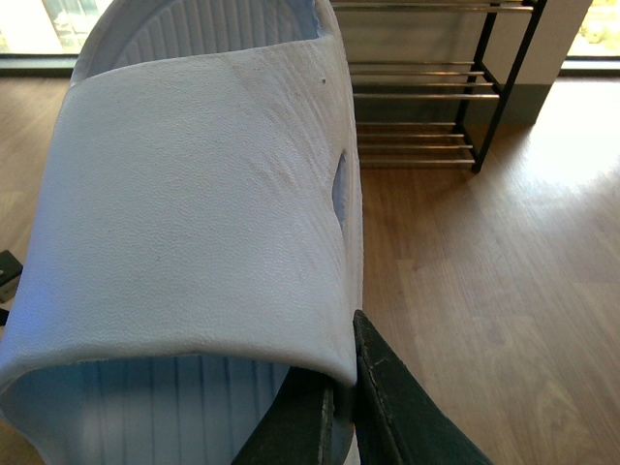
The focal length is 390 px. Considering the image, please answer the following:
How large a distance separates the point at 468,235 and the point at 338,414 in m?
0.732

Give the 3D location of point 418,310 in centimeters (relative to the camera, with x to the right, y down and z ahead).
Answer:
(17.7, 12.1, 63.2)

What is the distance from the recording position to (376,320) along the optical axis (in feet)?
2.024

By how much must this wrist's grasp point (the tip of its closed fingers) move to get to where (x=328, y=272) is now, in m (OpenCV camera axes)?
(-0.004, -0.015, -0.025)

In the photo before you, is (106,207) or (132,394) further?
(132,394)

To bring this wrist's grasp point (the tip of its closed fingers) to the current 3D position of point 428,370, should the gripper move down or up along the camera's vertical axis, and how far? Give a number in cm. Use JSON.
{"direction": "down", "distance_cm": 17.3}

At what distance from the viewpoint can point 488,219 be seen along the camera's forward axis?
2.541 ft

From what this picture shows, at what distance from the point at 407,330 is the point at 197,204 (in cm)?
58.3

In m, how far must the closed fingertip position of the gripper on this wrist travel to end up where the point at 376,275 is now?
0.590

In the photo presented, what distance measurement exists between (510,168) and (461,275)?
36.4cm

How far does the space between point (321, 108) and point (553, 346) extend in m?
0.655

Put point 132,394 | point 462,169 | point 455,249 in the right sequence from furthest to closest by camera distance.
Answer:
point 462,169
point 455,249
point 132,394

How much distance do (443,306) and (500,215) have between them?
27.4 cm

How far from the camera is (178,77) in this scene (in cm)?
8.0

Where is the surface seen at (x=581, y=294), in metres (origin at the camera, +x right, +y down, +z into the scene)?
(0.465, 0.100, 0.654)

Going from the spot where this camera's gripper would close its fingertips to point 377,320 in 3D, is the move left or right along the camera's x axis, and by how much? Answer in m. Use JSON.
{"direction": "right", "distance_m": 0.100}

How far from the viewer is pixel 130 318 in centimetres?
6.1

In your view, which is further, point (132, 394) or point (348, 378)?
point (132, 394)

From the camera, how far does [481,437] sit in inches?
19.63

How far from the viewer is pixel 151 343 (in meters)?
0.059

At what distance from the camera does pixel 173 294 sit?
6.2cm

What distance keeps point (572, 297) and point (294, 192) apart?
737 mm

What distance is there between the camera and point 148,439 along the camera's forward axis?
4.42 inches

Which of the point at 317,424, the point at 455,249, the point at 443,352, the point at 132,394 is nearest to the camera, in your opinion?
the point at 317,424

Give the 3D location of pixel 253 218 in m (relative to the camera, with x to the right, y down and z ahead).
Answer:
(-0.010, -0.003, 0.070)

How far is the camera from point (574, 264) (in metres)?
0.699

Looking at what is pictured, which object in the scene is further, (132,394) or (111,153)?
(132,394)
